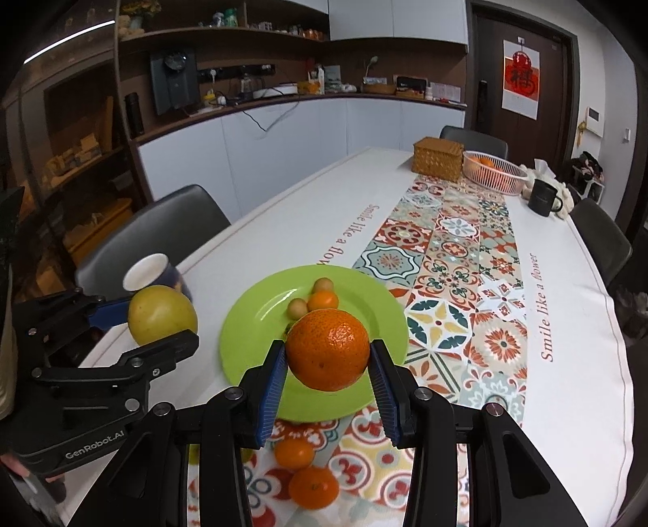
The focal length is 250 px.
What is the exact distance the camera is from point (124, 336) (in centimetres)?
29.6

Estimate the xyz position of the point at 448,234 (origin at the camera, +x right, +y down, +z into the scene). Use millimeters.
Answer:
(242, -90, 453)

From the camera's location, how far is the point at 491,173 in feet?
2.002

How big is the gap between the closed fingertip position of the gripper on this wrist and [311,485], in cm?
12.7

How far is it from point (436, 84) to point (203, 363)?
2152mm

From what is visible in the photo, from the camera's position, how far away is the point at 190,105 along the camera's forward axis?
95.7 cm

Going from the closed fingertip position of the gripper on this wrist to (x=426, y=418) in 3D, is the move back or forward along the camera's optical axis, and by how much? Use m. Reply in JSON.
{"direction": "back", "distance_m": 0.067}

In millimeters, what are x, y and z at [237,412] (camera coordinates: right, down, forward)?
(-29, 42, 68)

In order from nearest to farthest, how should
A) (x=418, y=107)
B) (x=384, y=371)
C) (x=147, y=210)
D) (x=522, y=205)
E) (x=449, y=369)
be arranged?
(x=384, y=371)
(x=449, y=369)
(x=147, y=210)
(x=522, y=205)
(x=418, y=107)

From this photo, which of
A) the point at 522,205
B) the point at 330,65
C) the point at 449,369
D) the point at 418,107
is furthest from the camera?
the point at 330,65

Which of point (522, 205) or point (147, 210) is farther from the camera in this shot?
point (522, 205)

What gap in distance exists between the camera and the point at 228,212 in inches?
42.53

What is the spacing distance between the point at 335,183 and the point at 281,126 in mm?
769

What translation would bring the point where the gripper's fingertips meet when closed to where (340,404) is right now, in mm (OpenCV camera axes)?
(11, 82, 86)

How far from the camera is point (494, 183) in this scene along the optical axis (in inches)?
24.80

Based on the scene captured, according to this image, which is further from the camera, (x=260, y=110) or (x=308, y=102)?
(x=308, y=102)

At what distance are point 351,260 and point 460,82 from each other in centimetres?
193.3

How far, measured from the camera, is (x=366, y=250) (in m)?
0.421

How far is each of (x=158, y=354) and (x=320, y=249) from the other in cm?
34.6

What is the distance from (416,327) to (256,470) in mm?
247

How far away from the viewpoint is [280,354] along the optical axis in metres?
0.101

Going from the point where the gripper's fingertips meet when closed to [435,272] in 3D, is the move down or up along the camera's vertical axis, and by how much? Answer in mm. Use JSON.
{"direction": "up", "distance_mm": 48}

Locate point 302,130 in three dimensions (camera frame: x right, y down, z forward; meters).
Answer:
(-0.152, -0.879, 1.292)

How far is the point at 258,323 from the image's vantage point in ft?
1.005

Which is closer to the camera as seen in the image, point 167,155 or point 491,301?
point 491,301

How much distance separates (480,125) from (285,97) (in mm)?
1610

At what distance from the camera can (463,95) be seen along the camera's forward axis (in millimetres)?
1295
